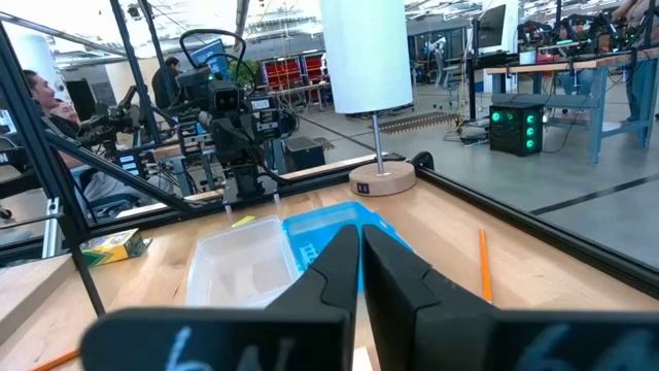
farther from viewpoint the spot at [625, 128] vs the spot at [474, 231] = the spot at [625, 128]
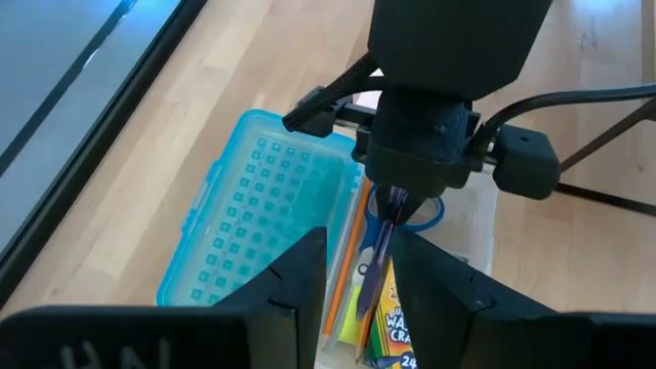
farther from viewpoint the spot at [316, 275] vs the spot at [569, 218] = the spot at [569, 218]
